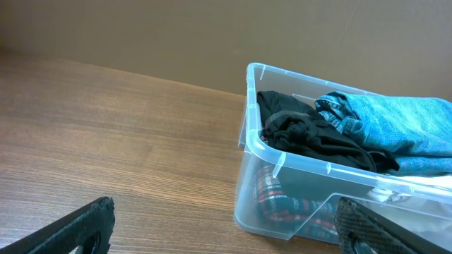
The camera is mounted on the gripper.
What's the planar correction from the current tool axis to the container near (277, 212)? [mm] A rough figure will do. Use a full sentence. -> To aim the arm at the container near (277, 212), jog it 55 mm to the right and 120 mm down.
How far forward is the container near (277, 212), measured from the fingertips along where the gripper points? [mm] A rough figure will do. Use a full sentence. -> The approach depth from the fingertips to the container near (277, 212) is about 112 mm.
